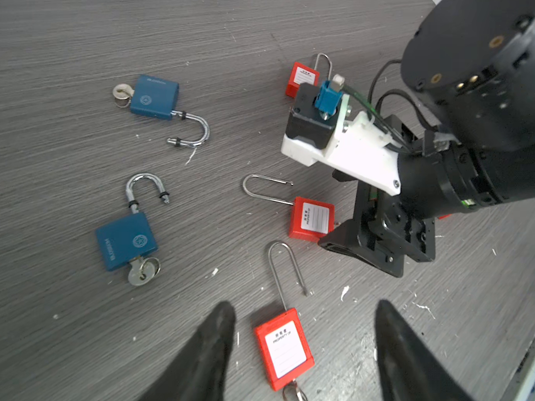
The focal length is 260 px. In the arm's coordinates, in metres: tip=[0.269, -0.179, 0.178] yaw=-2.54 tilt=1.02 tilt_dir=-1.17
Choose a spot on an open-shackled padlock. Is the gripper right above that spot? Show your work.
Open-shackled padlock: pixel (125, 238)
Where the gripper would land: (241, 324)
Error right in the picture ≈ -0.105 m
Error up in the picture ≈ 0.060 m
Picture right, in the arm's axes = (cos(yaw), sin(yaw)) = (cos(-2.54), sin(-2.54)) = (-0.824, -0.566)
Picture up, in the arm's axes = (-sin(yaw), cos(yaw)) = (0.566, -0.824)
Move = error right × picture right + error up × picture up = -0.105 × (-0.824, -0.566) + 0.060 × (0.566, -0.824) = (0.120, 0.010) m
Goal = tip + move = (0.269, -0.179) + (0.120, 0.010) = (0.389, -0.169) m
Distance to move = √(0.120² + 0.010²) = 0.120 m
Lined up (within 0.02 m)? 0.120 ≥ 0.02, so no
